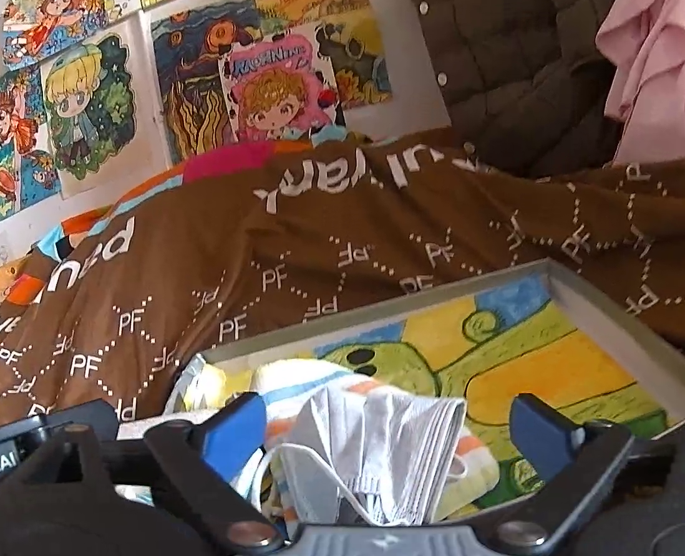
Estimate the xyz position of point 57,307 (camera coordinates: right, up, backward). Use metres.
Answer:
(-0.397, -0.038, -0.553)

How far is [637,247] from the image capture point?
0.35m

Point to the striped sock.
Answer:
[307, 379]

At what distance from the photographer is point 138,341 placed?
0.47 m

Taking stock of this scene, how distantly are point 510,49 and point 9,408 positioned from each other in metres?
0.82

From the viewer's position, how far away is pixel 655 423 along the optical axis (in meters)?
0.22

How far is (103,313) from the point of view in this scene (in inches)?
19.58

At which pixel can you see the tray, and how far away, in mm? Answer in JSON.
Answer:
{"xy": [632, 335], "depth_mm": 275}

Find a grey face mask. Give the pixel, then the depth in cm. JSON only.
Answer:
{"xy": [382, 447], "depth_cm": 21.9}

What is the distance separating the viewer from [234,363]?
437mm

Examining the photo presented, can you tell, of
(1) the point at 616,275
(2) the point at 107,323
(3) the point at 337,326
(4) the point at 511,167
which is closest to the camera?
(1) the point at 616,275

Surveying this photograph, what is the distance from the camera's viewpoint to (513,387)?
0.31 meters

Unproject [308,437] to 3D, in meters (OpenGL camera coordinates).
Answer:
(-0.019, -0.084, -0.233)

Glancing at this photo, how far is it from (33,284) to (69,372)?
0.46m

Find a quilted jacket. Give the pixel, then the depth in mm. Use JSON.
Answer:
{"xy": [507, 11], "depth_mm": 594}

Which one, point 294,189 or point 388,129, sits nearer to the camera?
point 294,189

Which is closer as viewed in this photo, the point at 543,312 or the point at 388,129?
the point at 543,312

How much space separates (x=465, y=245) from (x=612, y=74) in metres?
0.31

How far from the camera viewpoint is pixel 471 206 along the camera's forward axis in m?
0.50

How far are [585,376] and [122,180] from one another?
1054 mm

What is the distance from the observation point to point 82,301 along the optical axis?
0.52m
